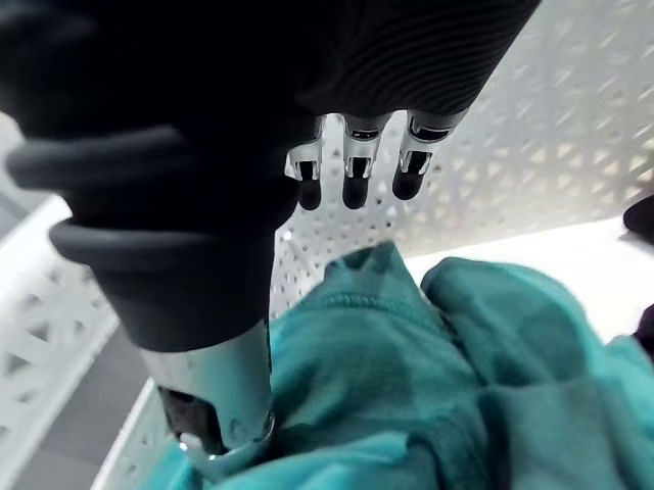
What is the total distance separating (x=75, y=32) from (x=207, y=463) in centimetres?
10.0

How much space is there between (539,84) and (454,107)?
0.130 metres

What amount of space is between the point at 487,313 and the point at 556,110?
124 mm

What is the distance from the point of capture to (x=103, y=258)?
5.4cm

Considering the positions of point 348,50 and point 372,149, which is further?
point 372,149

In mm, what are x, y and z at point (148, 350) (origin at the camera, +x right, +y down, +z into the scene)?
(-38, 21, 68)

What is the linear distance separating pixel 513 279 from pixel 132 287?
0.508 ft

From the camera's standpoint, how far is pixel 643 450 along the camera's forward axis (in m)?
0.093

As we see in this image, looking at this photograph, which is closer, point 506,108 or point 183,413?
point 183,413

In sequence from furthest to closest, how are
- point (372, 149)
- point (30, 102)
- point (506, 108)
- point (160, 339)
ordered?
point (506, 108)
point (372, 149)
point (160, 339)
point (30, 102)

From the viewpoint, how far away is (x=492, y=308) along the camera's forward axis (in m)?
0.141

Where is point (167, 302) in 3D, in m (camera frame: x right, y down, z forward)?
(-0.029, 0.009, 0.059)

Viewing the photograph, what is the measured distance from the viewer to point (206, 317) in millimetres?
63

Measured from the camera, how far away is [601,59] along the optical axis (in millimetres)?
152

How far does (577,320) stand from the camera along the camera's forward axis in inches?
4.98

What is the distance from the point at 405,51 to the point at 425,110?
2.7 centimetres

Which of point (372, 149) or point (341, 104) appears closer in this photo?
point (341, 104)

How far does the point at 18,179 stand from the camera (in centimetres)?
5.3

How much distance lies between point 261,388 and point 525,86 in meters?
0.198

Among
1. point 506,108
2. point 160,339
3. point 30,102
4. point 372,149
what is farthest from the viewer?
point 506,108

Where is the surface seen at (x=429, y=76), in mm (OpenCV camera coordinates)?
(22, -37, 63)

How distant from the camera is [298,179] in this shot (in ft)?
0.466

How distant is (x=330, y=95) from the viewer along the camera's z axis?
0.198ft
